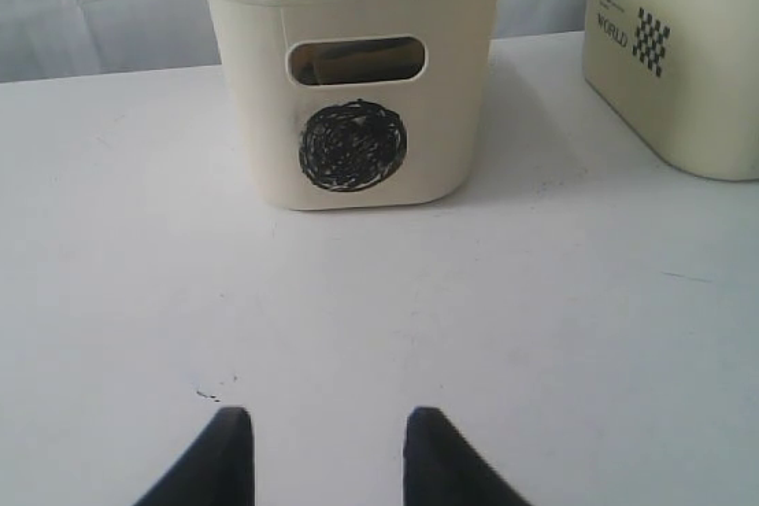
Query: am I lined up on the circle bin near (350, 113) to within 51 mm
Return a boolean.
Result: True
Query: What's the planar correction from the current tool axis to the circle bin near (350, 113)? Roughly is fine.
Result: 15 mm right, 26 mm up.
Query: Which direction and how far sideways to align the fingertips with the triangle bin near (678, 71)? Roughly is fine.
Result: 200 mm right.
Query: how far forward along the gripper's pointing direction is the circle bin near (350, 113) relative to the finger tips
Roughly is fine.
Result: About 270 mm.
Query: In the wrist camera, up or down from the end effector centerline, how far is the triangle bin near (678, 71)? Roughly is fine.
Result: 44 mm up.
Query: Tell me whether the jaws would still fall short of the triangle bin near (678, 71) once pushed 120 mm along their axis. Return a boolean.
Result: True
